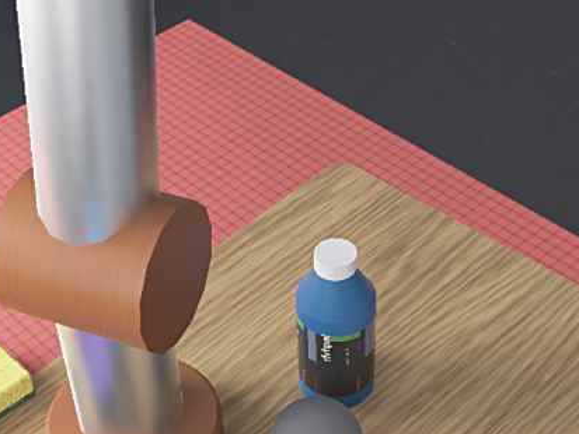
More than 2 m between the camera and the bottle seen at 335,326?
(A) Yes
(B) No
B
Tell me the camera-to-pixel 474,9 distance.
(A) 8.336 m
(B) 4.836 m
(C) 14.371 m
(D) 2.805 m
D
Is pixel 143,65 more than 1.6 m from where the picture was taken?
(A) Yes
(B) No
B
